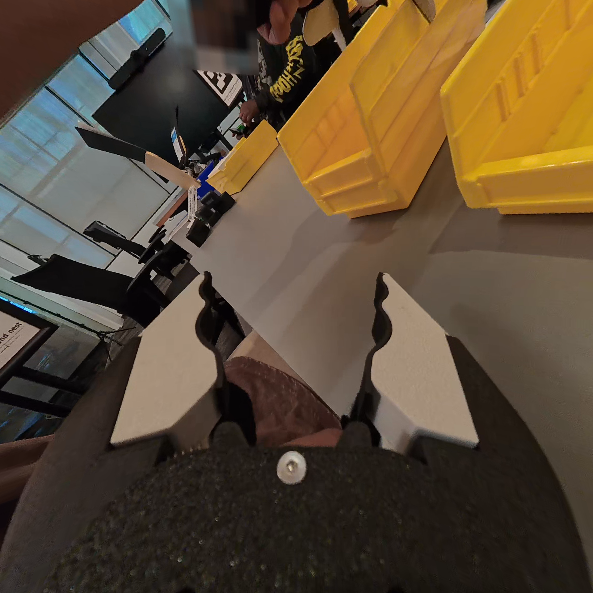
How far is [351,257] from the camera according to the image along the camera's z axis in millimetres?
276

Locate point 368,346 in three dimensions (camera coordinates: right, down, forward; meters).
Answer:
(0.057, 0.040, 0.198)

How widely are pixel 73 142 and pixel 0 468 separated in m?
5.424

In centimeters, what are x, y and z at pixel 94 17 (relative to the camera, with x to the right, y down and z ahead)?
(-14.4, -19.8, 17.7)

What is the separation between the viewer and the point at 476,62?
14.4cm

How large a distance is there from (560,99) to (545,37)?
4.8 cm

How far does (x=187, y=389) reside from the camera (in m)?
0.069

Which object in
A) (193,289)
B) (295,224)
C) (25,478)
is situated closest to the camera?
(193,289)

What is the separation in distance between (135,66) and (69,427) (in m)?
4.297

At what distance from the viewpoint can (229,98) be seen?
2.028 m

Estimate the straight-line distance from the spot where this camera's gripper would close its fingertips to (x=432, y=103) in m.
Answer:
0.251

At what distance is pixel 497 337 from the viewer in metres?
0.145

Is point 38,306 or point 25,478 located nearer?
point 25,478

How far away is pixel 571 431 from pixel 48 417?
4362 mm

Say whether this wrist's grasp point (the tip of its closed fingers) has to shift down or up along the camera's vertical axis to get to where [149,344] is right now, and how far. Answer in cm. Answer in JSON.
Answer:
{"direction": "down", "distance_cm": 3.1}

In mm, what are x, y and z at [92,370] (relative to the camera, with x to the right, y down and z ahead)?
(-2958, 1071, 3602)

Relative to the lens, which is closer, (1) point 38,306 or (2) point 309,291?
(2) point 309,291

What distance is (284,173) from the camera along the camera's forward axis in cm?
66.5

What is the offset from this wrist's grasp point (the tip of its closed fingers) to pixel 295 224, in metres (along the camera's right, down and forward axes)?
(0.000, -0.109, 0.273)

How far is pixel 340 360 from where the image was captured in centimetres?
20.7

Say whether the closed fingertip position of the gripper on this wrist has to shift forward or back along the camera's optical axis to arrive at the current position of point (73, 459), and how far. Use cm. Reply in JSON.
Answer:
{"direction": "back", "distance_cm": 9.8}

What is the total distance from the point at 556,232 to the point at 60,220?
5.690 m

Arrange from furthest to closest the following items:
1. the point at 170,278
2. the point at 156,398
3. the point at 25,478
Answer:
the point at 170,278
the point at 25,478
the point at 156,398

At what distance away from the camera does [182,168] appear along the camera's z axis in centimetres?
201.5

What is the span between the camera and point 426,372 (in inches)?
2.89

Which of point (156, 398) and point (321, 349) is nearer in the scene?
point (156, 398)

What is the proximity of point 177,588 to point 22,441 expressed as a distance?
35.5 cm
